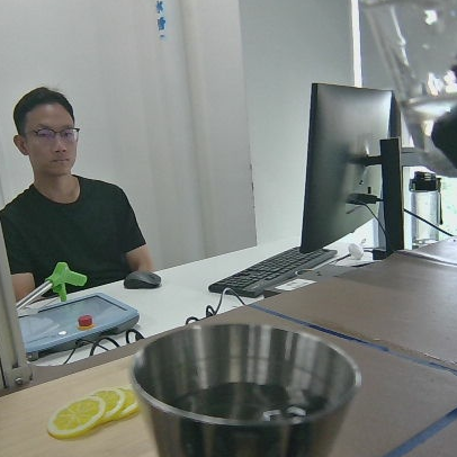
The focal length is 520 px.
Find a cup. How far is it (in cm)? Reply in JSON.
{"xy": [243, 402], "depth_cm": 13.9}
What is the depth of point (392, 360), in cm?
61.7
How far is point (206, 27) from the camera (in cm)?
248.5
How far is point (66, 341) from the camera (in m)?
1.008
